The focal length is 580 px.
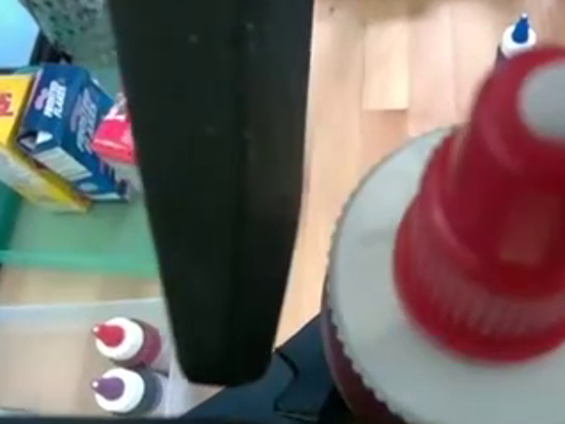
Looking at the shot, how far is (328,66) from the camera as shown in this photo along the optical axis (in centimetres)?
60.1

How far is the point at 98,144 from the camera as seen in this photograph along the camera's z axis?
1.528 feet

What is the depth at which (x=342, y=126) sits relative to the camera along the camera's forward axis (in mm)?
568

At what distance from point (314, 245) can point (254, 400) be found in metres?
0.461

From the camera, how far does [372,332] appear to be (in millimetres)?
51

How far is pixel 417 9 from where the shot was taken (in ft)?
1.985

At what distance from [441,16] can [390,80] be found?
9.9cm

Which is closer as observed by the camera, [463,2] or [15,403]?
[15,403]

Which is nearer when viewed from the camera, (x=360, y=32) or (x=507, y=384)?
(x=507, y=384)

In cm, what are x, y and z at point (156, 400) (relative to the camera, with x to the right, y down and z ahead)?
(-8.8, 13.5, 43.7)

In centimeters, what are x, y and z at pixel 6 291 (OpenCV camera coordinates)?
(-24.7, 7.3, 57.8)

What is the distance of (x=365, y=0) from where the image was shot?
2.050 feet

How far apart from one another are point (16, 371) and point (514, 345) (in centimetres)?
55.5

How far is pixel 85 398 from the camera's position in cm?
51.4

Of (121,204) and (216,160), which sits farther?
(121,204)

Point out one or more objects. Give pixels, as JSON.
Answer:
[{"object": "pointed red cap", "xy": [518, 219]}, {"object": "clear bin", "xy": [30, 361]}]

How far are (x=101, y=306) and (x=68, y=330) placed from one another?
7.5 centimetres

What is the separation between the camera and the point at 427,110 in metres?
0.553
